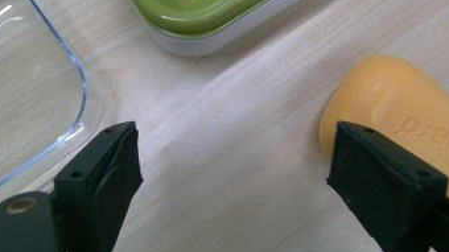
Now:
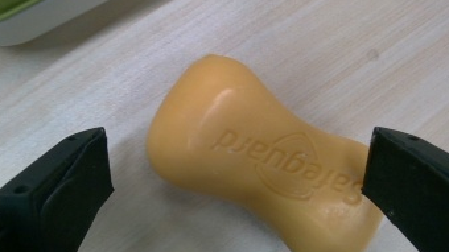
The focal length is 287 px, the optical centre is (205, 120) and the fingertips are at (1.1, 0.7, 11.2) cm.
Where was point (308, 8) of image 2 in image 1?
out of view
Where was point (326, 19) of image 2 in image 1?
out of view
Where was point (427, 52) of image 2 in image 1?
out of view
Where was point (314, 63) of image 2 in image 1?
out of view
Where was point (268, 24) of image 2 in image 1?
[411, 26]
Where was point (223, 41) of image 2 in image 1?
[369, 44]
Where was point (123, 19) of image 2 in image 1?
[279, 30]
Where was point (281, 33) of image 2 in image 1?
[425, 33]
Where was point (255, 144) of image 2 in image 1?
[437, 129]
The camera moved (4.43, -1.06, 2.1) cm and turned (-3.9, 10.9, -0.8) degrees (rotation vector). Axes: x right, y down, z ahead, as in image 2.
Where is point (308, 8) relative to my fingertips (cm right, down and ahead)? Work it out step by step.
In image 1: out of view, so can't triangulate
Depth ≈ 13.3 cm
Right of the camera = (x - centre x) * depth / focal length = (308 - 205) * 13.3 / 287 = 4.8 cm
Down from the camera = (y - centre y) * depth / focal length = (8 - 120) * 13.3 / 287 = -5.2 cm
From the fingertips = (right, down, depth) - fingertips = (4.8, -5.2, 13.3) - (1.1, 0.7, 11.2) = (3.7, -5.9, 2.1) cm
Between the fingers? no
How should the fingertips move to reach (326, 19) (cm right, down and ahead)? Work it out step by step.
In image 1: out of view, so can't triangulate
Depth ≈ 13.4 cm
Right of the camera = (x - centre x) * depth / focal length = (326 - 205) * 13.4 / 287 = 5.6 cm
Down from the camera = (y - centre y) * depth / focal length = (19 - 120) * 13.4 / 287 = -4.7 cm
From the fingertips = (right, down, depth) - fingertips = (5.6, -4.7, 13.4) - (1.1, 0.7, 11.2) = (4.5, -5.4, 2.2) cm
Between the fingers? no
